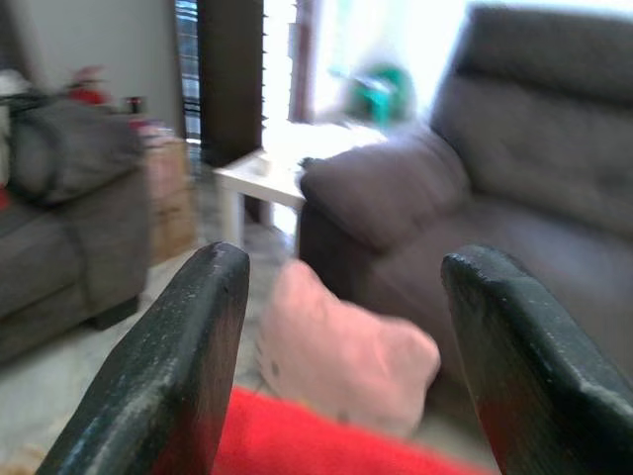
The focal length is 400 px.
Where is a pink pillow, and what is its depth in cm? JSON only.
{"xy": [361, 366], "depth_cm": 77.5}
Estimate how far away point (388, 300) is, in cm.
82.0
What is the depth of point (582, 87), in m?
0.961
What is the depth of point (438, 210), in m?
0.944
